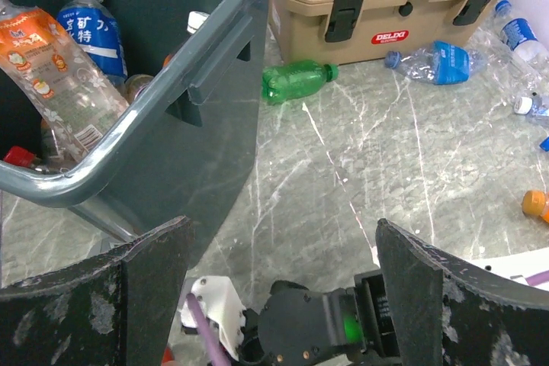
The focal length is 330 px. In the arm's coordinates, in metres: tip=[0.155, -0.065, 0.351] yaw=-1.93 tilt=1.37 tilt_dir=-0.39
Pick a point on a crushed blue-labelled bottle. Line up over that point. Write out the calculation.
Crushed blue-labelled bottle: at (90, 24)
Where the gripper would land: (262, 313)
Gap right in the picture ≈ -0.207 m
Gap up in the picture ≈ 0.262 m
Picture right, in the arm's axes = (cos(yaw), sin(yaw)) = (cos(-1.93), sin(-1.93)) = (-0.352, -0.936)
Picture up, in the arm's axes = (-sin(yaw), cos(yaw)) = (0.936, -0.352)
Move = gap right × picture right + gap up × picture up = -0.207 × (-0.352, -0.936) + 0.262 × (0.936, -0.352) = (0.318, 0.102) m
Target = tip + move = (0.155, -0.065) + (0.318, 0.102) = (0.473, 0.037) m
Length of the move = √(0.318² + 0.102²) = 0.334 m
Lined up to begin with (within 0.02 m)? 0.334 ≥ 0.02, so no
